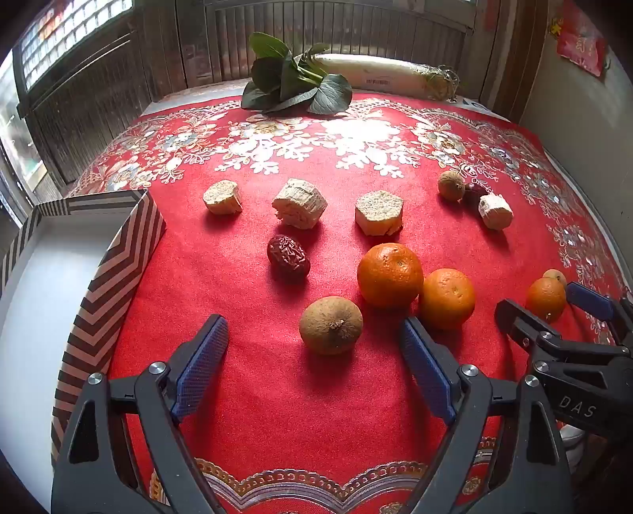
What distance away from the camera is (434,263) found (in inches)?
5.57

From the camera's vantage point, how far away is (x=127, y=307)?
0.115 m

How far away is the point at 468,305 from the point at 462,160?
0.205m

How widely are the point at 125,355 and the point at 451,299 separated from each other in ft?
0.580

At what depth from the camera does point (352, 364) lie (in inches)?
4.21

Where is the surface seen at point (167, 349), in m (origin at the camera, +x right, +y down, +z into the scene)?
(-0.078, 0.049, 0.106)

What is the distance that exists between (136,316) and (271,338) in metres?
0.086

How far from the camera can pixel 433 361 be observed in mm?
79

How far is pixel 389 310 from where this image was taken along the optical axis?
4.85 inches

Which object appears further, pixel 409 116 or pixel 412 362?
pixel 409 116

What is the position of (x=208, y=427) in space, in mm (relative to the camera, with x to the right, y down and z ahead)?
(-49, 78, 86)

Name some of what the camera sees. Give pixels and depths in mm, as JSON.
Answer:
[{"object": "white radish", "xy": [392, 73], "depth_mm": 309}, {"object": "brown longan", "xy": [330, 325], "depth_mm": 94}, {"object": "red date", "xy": [288, 256], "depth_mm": 124}]

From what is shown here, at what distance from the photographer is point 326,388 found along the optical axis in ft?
0.329

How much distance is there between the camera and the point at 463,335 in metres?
0.113

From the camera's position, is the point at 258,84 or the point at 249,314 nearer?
the point at 249,314

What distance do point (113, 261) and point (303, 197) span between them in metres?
0.116

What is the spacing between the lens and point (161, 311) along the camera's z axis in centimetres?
11.9

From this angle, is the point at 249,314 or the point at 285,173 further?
the point at 285,173
